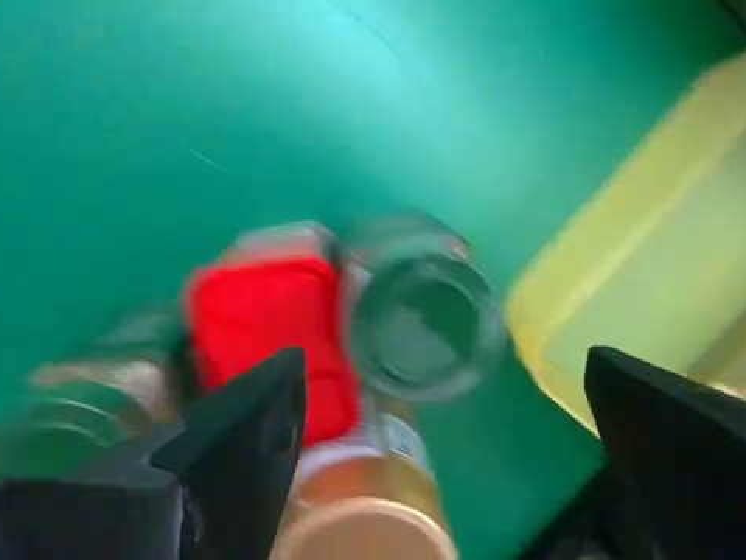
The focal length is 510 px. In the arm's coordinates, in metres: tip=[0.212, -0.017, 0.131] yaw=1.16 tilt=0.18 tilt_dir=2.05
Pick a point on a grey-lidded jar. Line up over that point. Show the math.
Grey-lidded jar: at (425, 318)
Spot straight below the gripper: (427, 317)
Offset right in the image ≈ -0.001 m
Offset up in the image ≈ 0.001 m
Image right, in the arm's axes = (cos(yaw), sin(yaw)) = (cos(1.16), sin(1.16)) = (0.399, 0.917)
Image up, in the arm's axes = (-sin(yaw), cos(yaw)) = (-0.917, 0.399)
Move = offset right × image right + offset up × image up = -0.001 × (0.399, 0.917) + 0.001 × (-0.917, 0.399) = (-0.001, -0.001) m
Target = tip + move = (0.212, -0.017) + (-0.001, -0.001) = (0.211, -0.018) m
Length of the move = √((-0.001)² + (-0.001)²) = 0.001 m
Lined up before moving (within 0.02 m)? 0.001 < 0.02, so yes
